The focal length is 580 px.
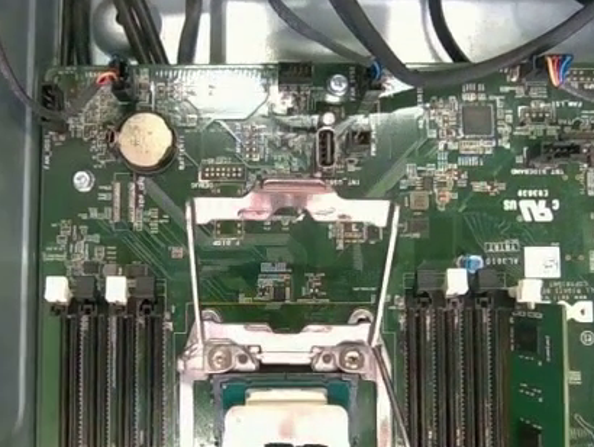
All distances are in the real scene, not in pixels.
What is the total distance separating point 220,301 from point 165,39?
0.109 m

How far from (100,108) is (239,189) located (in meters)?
0.060

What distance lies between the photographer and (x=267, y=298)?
0.208 metres

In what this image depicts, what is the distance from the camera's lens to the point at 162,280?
20.7cm

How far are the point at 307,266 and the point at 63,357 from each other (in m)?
0.094

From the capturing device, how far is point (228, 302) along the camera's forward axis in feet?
0.679

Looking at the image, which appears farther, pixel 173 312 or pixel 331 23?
pixel 331 23

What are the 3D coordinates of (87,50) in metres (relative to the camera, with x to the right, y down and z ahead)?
(-0.084, -0.070, 0.229)

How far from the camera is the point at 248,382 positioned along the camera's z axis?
0.652ft

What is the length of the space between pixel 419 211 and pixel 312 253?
0.042m

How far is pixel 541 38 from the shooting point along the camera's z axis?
0.695 ft

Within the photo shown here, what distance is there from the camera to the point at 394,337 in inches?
8.19

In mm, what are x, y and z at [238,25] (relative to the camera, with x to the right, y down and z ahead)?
(-24, -79, 233)

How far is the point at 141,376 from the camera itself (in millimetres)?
201

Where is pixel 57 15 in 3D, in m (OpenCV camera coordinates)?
(-0.096, -0.083, 0.227)

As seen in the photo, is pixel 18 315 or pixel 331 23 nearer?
pixel 18 315

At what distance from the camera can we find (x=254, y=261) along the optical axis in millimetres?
209

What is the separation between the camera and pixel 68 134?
21.1 cm

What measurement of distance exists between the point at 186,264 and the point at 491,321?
111 mm
